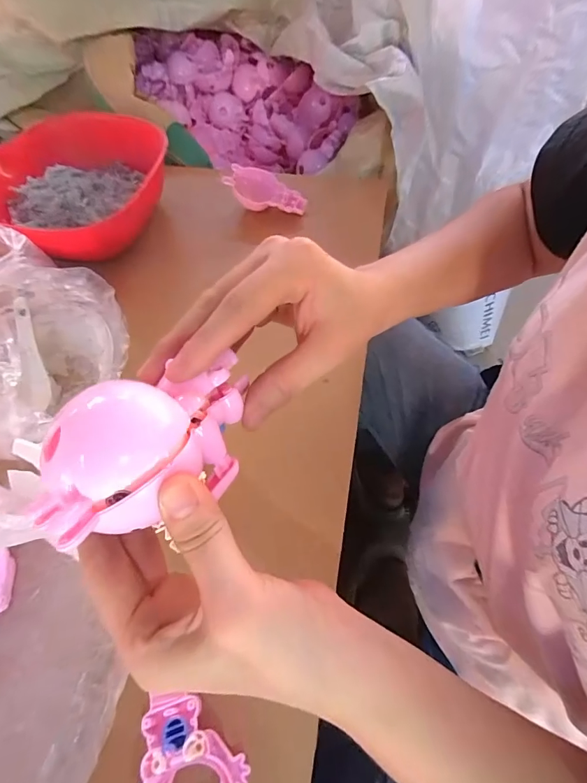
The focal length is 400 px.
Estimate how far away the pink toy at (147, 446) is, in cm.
16.8
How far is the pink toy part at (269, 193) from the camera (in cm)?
50.7
